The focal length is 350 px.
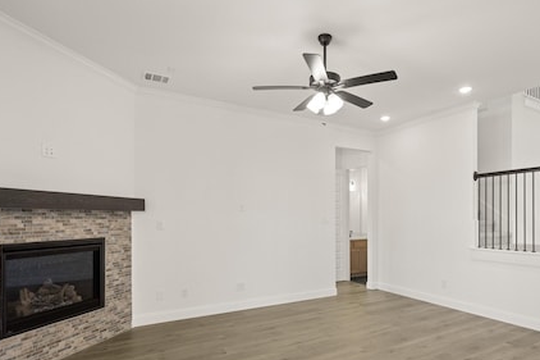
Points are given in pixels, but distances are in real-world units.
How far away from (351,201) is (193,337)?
5.97 metres

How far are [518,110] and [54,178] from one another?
646 cm

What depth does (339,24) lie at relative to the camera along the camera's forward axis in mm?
3049

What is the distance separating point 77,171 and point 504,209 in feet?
20.3

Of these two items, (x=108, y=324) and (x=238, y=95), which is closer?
(x=108, y=324)

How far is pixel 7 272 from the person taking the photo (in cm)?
313

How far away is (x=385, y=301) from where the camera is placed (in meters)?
5.23

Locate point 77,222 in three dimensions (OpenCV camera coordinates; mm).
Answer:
(-1964, 463, 3816)

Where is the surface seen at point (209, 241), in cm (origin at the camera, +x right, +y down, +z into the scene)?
(-83, 89, 499)

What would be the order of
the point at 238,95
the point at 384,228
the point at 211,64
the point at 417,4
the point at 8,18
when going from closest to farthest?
the point at 417,4 < the point at 8,18 < the point at 211,64 < the point at 238,95 < the point at 384,228

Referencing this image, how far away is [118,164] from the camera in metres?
4.43

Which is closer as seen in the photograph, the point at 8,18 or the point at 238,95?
the point at 8,18

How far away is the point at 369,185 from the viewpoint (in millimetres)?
6633

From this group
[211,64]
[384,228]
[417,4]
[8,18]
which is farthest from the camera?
[384,228]

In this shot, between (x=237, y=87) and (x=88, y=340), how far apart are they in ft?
11.0

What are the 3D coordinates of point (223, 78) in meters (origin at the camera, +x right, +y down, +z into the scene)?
(-0.52, -1.18, 4.38)

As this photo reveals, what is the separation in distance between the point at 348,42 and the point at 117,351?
3.83 meters

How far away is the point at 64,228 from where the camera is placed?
3.66m

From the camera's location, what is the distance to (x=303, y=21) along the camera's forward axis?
302 cm

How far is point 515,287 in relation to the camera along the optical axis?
397 centimetres

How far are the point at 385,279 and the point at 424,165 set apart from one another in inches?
86.7

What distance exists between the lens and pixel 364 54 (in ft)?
11.7

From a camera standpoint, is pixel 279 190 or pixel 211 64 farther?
pixel 279 190
